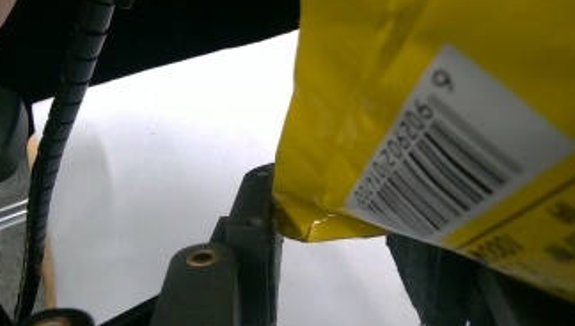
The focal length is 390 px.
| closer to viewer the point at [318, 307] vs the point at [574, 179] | The point at [574, 179]. |
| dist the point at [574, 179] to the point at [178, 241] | 9.1 in. |
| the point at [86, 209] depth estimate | 10.4 in. |
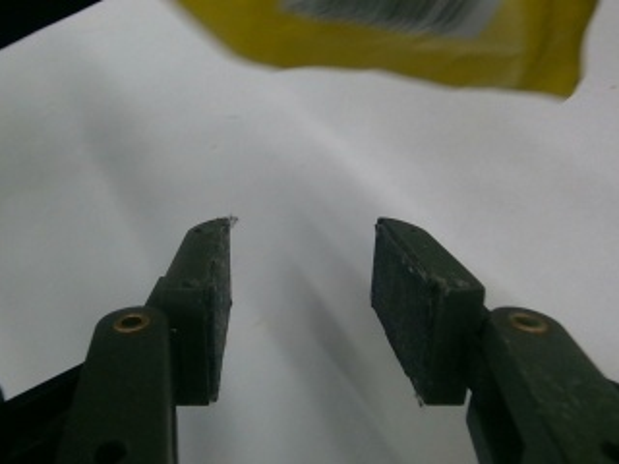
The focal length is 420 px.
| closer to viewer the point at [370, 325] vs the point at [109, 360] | The point at [109, 360]. |
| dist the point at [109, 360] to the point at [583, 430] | 2.4 in. |
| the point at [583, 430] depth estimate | 2.0 in. |
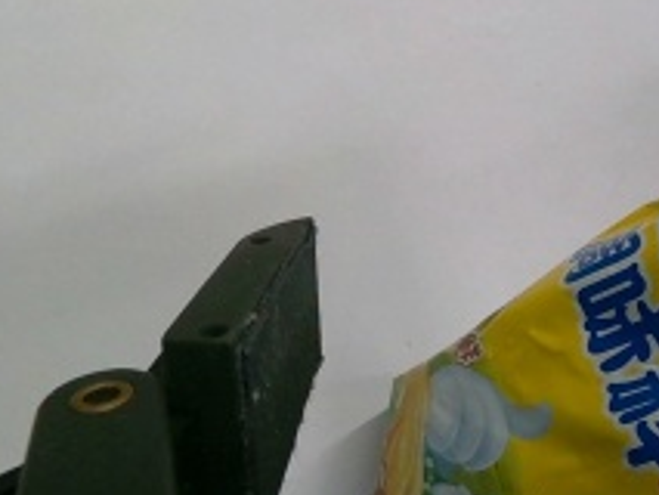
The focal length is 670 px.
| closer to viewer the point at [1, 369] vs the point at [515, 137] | The point at [1, 369]. |
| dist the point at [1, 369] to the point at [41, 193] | 2.4 in. |
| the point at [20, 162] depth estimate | 9.6 in. |
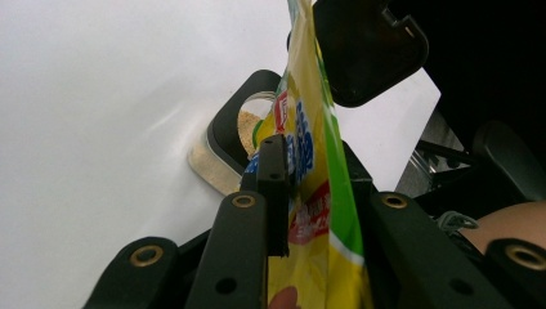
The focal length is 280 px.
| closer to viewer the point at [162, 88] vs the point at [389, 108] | The point at [162, 88]. |
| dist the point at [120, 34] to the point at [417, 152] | 60.4 in. |
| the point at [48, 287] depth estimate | 7.1 in. |
